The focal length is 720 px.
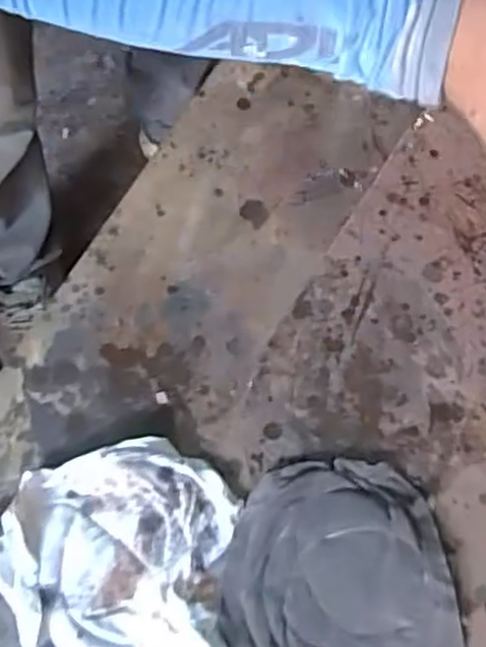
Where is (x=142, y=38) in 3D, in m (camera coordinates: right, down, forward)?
(-0.046, -0.133, 0.324)

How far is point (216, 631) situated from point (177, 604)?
32 mm

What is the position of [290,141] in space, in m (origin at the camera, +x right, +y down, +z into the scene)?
(0.044, -0.171, 0.653)

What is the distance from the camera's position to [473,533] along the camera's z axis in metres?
0.550

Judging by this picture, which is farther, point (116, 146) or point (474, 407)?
point (116, 146)

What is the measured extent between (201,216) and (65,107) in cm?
62.3

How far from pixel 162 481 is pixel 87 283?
0.180 metres

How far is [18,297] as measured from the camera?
0.962 metres

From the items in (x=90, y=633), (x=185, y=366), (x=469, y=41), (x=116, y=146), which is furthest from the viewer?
(x=116, y=146)

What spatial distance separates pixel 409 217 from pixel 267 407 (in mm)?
205

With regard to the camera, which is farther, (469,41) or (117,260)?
(117,260)

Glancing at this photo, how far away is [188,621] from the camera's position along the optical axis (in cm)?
53.9

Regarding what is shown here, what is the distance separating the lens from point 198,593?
54.9 centimetres

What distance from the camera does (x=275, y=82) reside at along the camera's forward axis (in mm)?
667

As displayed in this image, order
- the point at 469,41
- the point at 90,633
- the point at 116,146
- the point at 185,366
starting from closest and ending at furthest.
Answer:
the point at 469,41, the point at 90,633, the point at 185,366, the point at 116,146

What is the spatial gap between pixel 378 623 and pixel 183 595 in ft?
0.455

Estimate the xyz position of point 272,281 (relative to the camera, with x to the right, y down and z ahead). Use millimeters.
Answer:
(27, -38, 613)

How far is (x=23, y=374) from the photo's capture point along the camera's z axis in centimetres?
61.9

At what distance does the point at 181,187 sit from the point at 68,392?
0.198 m

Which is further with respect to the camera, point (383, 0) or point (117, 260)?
point (117, 260)

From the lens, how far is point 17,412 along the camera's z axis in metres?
0.611

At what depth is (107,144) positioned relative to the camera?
3.777ft

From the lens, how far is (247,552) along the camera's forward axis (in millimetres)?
549
